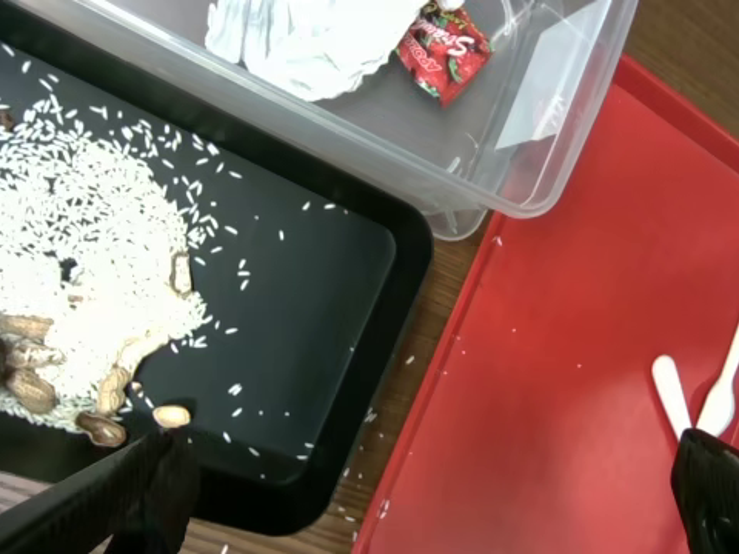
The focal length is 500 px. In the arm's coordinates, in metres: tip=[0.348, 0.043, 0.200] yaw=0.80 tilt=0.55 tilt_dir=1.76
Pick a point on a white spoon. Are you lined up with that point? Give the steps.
White spoon: at (719, 405)
Spot straight below the gripper: (315, 330)
Offset right in the picture: about 0.314 m
Offset up in the picture: about -0.068 m
Picture right, in the arm's axes = (cos(yaw), sin(yaw)) = (cos(0.80), sin(0.80)) = (0.697, 0.717)
Picture up, in the arm's axes = (-sin(yaw), cos(yaw)) = (-0.717, 0.697)
Move = offset right * picture right + offset up * picture up = 0.314 * (0.697, 0.717) + (-0.068) * (-0.717, 0.697) = (0.268, 0.178) m
Target = tip + move = (0.348, 0.043) + (0.268, 0.178) = (0.616, 0.221) m
Length of the move = sqrt(0.268^2 + 0.178^2) = 0.322 m
Lined up (within 0.02 m)? 0.322 >= 0.02, so no
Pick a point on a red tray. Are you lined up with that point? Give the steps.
Red tray: at (528, 471)
Spot straight below the gripper: (315, 330)
Offset right in the picture: about 0.146 m
Offset up in the picture: about -0.103 m
Picture right, in the arm's axes = (cos(yaw), sin(yaw)) = (cos(0.80), sin(0.80)) = (0.697, 0.717)
Picture up, in the arm's axes = (-sin(yaw), cos(yaw)) = (-0.717, 0.697)
Move = offset right * picture right + offset up * picture up = 0.146 * (0.697, 0.717) + (-0.103) * (-0.717, 0.697) = (0.176, 0.033) m
Target = tip + move = (0.348, 0.043) + (0.176, 0.033) = (0.524, 0.076) m
Length of the move = sqrt(0.176^2 + 0.033^2) = 0.179 m
Lined up (within 0.02 m)? 0.179 >= 0.02, so no
